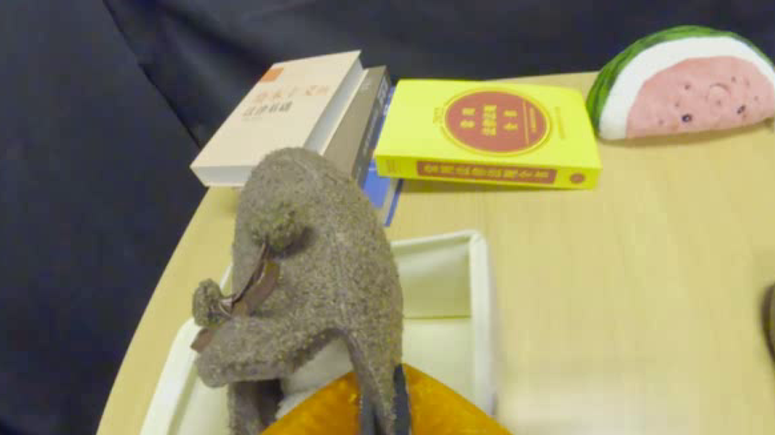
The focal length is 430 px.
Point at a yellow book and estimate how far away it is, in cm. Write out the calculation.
Location: (490, 135)
Edge pixels: (382, 128), (595, 138)
Size in the image = √((595 − 382)² + (138 − 128)²) = 213 px
Actual size ≈ 26.6 cm
Distance from the camera = focal length × actual size ÷ size in the image = 430 × 26.6 ÷ 213 = 53.7 cm
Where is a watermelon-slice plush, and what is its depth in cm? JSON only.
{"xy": [686, 84], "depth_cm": 44.3}
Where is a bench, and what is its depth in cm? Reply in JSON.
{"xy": [643, 317], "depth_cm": 34.1}
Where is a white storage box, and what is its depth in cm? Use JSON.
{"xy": [457, 290], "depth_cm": 31.0}
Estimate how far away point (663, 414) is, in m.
0.259
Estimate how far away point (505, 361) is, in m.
0.347
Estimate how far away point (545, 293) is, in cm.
39.1
